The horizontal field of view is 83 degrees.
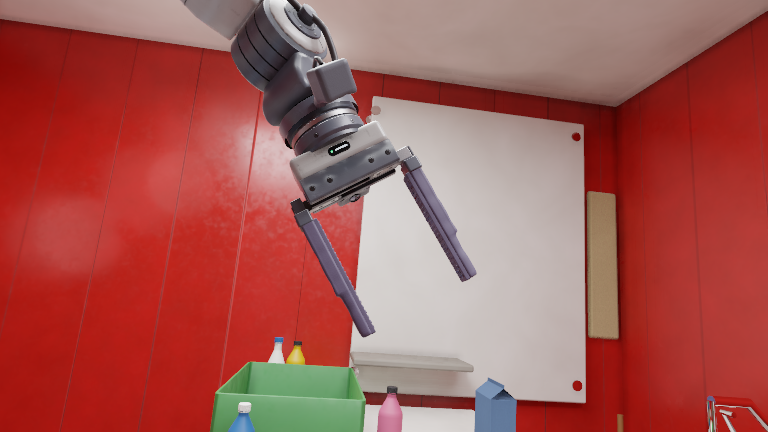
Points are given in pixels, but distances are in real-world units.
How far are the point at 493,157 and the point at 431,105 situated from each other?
40.9 centimetres

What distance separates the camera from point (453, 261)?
35.1 cm

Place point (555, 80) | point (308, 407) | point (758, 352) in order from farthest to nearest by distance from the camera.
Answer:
1. point (555, 80)
2. point (758, 352)
3. point (308, 407)

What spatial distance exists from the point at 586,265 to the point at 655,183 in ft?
1.65

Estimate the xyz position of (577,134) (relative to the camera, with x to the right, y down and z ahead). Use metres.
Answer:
(1.014, -0.427, 2.293)

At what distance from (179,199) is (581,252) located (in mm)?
1951

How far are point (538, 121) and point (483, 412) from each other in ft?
5.05

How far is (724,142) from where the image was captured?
1719 millimetres

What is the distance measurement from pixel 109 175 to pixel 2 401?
100.6cm

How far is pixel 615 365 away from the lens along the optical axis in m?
2.16

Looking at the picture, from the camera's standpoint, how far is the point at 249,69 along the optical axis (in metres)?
0.37

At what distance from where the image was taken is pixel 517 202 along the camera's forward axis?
218.4 centimetres

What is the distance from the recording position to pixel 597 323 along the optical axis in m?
2.16

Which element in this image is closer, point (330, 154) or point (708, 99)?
point (330, 154)

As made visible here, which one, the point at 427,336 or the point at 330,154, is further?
the point at 427,336

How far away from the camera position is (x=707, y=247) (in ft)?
5.73

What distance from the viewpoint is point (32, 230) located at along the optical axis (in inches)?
74.85

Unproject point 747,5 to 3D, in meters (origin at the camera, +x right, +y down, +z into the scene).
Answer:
(1.313, -0.760, 1.580)

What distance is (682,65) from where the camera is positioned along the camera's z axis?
6.476ft

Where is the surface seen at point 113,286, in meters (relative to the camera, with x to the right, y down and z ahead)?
(-1.179, 0.307, 1.907)

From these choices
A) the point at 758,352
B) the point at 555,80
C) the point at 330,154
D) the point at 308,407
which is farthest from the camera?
the point at 555,80

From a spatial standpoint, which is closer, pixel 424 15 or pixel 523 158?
pixel 424 15

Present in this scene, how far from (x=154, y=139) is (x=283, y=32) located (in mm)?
1968
